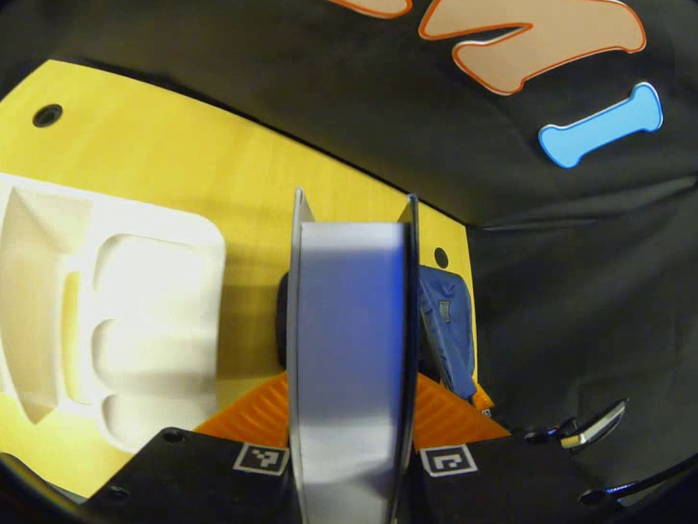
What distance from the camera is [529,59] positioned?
24.8 centimetres

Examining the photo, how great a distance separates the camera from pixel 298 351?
94 millimetres

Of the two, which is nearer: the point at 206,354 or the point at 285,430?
the point at 285,430

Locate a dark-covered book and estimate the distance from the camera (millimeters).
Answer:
(349, 353), 93 millimeters

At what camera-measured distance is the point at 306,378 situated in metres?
0.091

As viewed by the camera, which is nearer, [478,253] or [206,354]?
[206,354]

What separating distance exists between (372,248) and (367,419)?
6.4 cm

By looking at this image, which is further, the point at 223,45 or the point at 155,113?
the point at 155,113

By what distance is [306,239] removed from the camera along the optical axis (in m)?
0.099

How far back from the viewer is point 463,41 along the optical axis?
0.813ft

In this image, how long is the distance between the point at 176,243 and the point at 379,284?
18.9 centimetres

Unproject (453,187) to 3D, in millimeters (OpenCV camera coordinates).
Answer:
(240, -192, 655)

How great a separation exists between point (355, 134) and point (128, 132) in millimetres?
394

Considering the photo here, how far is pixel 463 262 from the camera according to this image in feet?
2.770

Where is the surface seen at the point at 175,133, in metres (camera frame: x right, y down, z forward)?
(-0.291, -0.237, 0.410)

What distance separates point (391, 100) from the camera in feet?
1.268

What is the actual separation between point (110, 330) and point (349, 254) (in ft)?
0.686

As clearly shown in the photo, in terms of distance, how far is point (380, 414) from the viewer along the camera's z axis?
88mm
